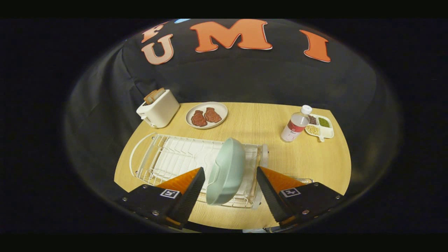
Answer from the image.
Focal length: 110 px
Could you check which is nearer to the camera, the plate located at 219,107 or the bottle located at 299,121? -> the bottle
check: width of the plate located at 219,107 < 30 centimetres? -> yes
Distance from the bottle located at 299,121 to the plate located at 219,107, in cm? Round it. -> 36 centimetres
